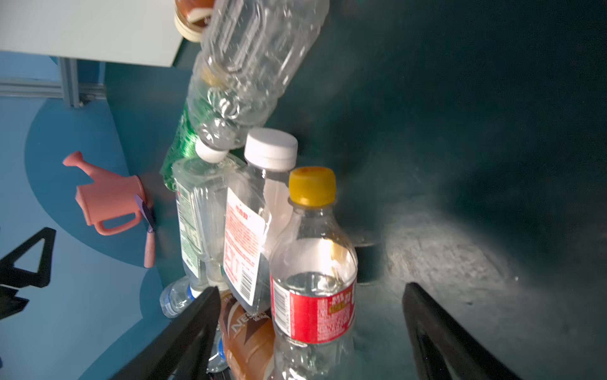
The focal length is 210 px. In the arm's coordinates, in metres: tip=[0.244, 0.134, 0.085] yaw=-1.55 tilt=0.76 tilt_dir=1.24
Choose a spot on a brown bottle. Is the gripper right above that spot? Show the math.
Brown bottle: at (247, 333)
Where the gripper would land: (373, 232)
Offset right in the picture ≈ -0.115 m
Offset up in the picture ≈ -0.133 m
Picture right, in the arm's axes = (cos(yaw), sin(yaw)) = (cos(-1.55), sin(-1.55)) = (0.021, -1.000)
Picture up, in the arm's axes = (-sin(yaw), cos(yaw)) = (1.000, 0.021)
Move = offset right × picture right + offset up × picture up = -0.115 × (0.021, -1.000) + (-0.133) × (1.000, 0.021) = (-0.135, 0.112) m
Goal = tip + move = (0.244, 0.134) + (-0.135, 0.112) = (0.109, 0.246) m
Length of the move = √((-0.135)² + 0.112²) = 0.175 m
Lined up (within 0.02 m)? 0.175 ≥ 0.02, so no
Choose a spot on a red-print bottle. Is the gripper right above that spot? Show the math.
Red-print bottle: at (313, 262)
Where the gripper would land: (373, 232)
Offset right in the picture ≈ -0.018 m
Offset up in the picture ≈ -0.006 m
Picture right, in the arm's axes = (cos(yaw), sin(yaw)) = (cos(-1.55), sin(-1.55)) = (0.021, -1.000)
Picture up, in the arm's axes = (-sin(yaw), cos(yaw)) = (1.000, 0.021)
Move = offset right × picture right + offset up × picture up = -0.018 × (0.021, -1.000) + (-0.006) × (1.000, 0.021) = (-0.006, 0.018) m
Goal = tip + move = (0.244, 0.134) + (-0.006, 0.018) = (0.238, 0.152) m
Length of the move = √((-0.006)² + 0.018²) = 0.019 m
Lined up (within 0.02 m)? 0.019 < 0.02, so yes
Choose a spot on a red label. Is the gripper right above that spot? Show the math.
Red label: at (315, 319)
Where the gripper would land: (373, 232)
Offset right in the picture ≈ -0.011 m
Offset up in the picture ≈ -0.035 m
Picture right, in the arm's axes = (cos(yaw), sin(yaw)) = (cos(-1.55), sin(-1.55)) = (0.021, -1.000)
Picture up, in the arm's axes = (-sin(yaw), cos(yaw)) = (1.000, 0.021)
Move = offset right × picture right + offset up × picture up = -0.011 × (0.021, -1.000) + (-0.035) × (1.000, 0.021) = (-0.035, 0.010) m
Goal = tip + move = (0.244, 0.134) + (-0.035, 0.010) = (0.209, 0.144) m
Length of the move = √((-0.035)² + 0.010²) = 0.036 m
Lined up (within 0.02 m)? 0.036 ≥ 0.02, so no
